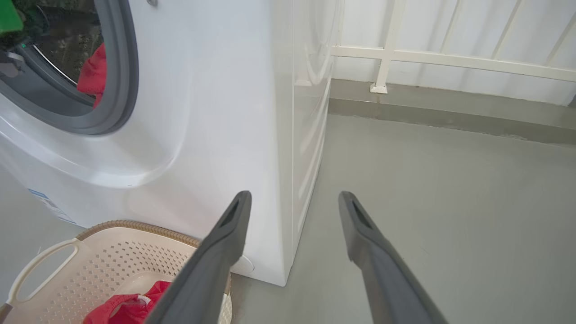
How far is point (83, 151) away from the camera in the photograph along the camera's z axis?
0.33m

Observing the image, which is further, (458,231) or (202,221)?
(458,231)

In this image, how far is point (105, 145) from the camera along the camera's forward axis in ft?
1.00

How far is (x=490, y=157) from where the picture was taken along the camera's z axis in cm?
75.7

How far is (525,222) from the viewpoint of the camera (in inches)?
21.59

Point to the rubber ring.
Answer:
(123, 67)

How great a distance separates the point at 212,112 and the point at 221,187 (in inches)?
3.88

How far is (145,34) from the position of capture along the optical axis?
0.604 ft

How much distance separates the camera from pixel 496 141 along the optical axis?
2.725 ft

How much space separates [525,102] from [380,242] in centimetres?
137.8

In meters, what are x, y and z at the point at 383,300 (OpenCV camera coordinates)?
(0.028, 0.034, 0.062)

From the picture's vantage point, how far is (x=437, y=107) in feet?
2.86

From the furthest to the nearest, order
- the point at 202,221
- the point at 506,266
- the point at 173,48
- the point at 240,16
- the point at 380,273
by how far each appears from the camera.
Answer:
the point at 506,266 > the point at 202,221 > the point at 173,48 > the point at 240,16 > the point at 380,273

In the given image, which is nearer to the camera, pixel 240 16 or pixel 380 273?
pixel 380 273

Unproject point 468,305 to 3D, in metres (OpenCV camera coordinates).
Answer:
(0.353, 0.243, 0.410)

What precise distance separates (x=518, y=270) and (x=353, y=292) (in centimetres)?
37.8

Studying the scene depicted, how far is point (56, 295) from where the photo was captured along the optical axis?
1.104 feet

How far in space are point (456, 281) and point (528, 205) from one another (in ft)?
1.27
